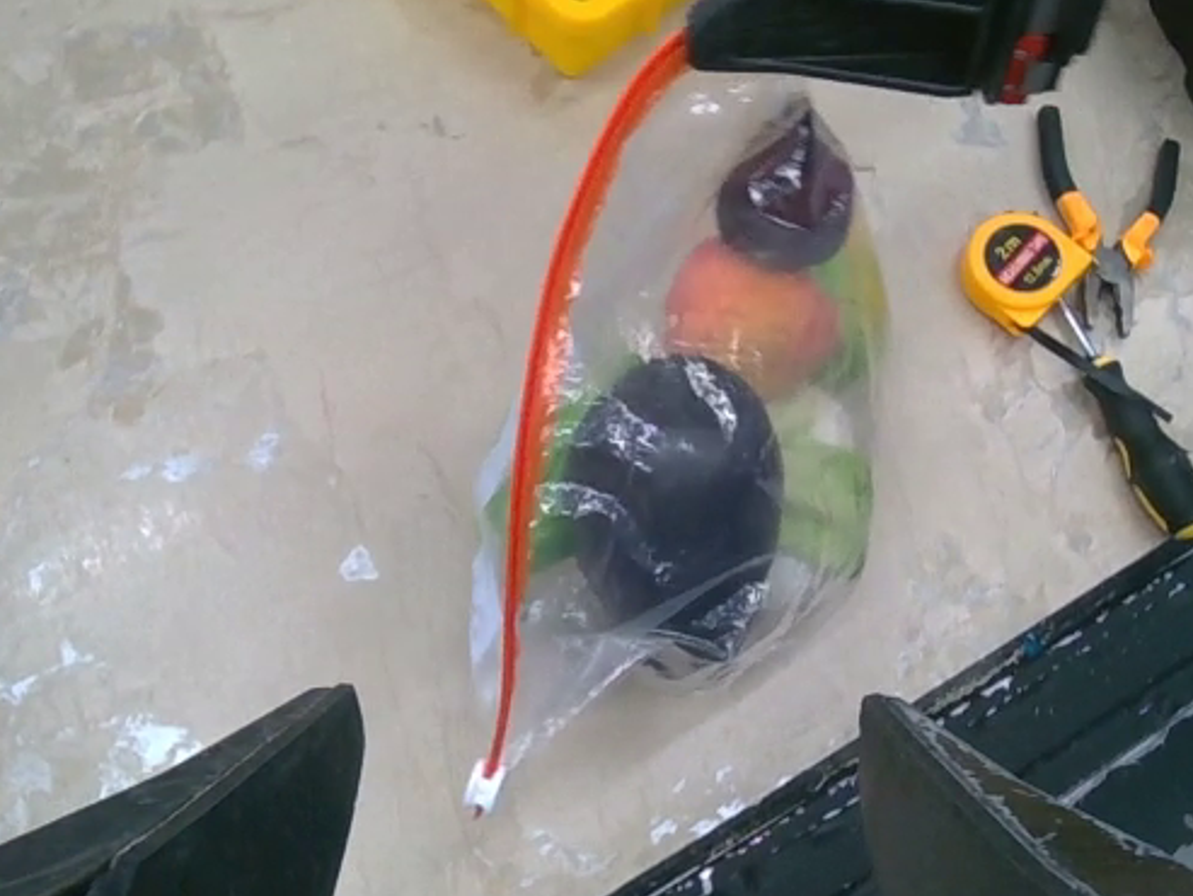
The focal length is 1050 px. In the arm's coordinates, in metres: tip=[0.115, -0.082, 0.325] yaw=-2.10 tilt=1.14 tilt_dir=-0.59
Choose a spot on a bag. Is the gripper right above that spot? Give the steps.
Bag: pixel (678, 471)
Going straight down, the gripper lands at: (530, 803)
Error right in the picture ≈ 0.039 m
Error up in the picture ≈ 0.098 m
Picture right, in the arm's axes = (cos(yaw), sin(yaw)) = (cos(-2.10), sin(-2.10)) = (-0.505, -0.863)
Picture up, in the arm's axes = (-sin(yaw), cos(yaw)) = (0.863, -0.505)
Move = error right × picture right + error up × picture up = 0.039 × (-0.505, -0.863) + 0.098 × (0.863, -0.505) = (0.065, -0.083) m
Target = tip + move = (0.115, -0.082) + (0.065, -0.083) = (0.180, -0.165) m
Distance to move = √(0.065² + (-0.083)²) = 0.105 m
Lined up (within 0.02 m)? 0.105 ≥ 0.02, so no
